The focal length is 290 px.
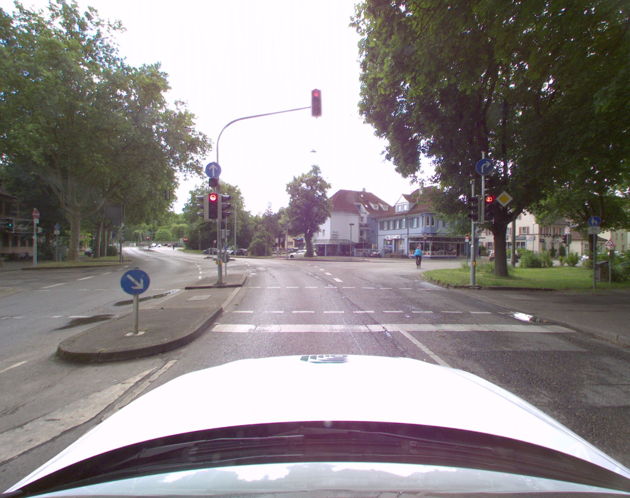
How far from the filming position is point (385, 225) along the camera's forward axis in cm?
5321

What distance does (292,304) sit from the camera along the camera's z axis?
7.50 metres

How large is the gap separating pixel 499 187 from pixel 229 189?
66.8 metres

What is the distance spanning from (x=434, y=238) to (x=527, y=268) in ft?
67.3

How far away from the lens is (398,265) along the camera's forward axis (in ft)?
85.8

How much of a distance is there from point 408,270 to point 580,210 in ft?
51.8

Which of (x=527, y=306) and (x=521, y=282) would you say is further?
(x=521, y=282)

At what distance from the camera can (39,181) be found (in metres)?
25.2

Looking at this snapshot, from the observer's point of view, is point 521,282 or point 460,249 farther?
point 460,249

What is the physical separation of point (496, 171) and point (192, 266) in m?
21.5

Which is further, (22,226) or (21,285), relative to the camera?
(22,226)

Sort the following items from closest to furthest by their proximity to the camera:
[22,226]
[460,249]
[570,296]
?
[570,296] < [22,226] < [460,249]

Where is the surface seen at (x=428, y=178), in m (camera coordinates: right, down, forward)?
(6.66, -4.06, 16.84)

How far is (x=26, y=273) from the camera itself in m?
18.4

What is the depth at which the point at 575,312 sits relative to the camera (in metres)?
6.62

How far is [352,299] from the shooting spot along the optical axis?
26.9 feet

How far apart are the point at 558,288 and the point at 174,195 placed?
1532 inches

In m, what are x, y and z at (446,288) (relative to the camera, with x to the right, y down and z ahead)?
(5.02, 1.48, 11.01)

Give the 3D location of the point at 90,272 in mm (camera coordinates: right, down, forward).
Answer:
(-14289, 1470, 18744)

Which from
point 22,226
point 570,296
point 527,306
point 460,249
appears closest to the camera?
point 527,306

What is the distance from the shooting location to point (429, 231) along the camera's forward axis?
4329 cm

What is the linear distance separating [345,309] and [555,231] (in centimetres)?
6124

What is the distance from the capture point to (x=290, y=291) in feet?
31.8
